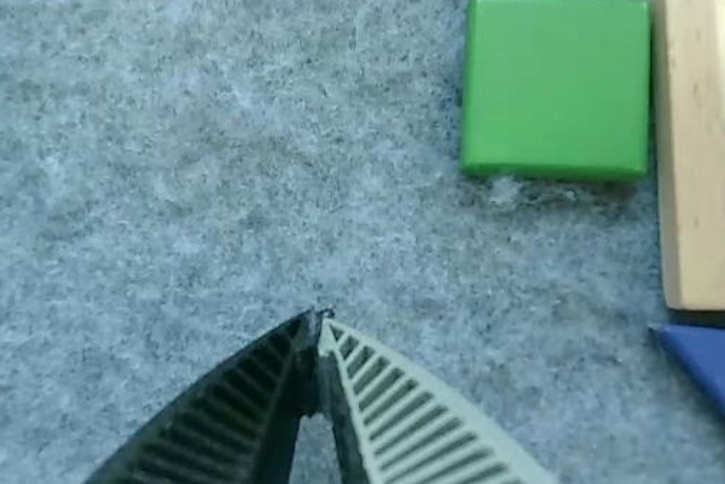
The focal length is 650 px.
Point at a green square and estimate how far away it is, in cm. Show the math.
Location: (556, 85)
Edges: (464, 84), (650, 90)
Size in pixels = sqrt((650 - 464)^2 + (90 - 84)^2) = 186 px
Actual size ≈ 3.5 cm
Distance = focal length * actual size / size in pixels = 650 * 3.5 / 186 = 12.2 cm
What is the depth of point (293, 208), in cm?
13.4
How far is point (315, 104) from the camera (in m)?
0.135
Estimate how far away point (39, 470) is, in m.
0.133
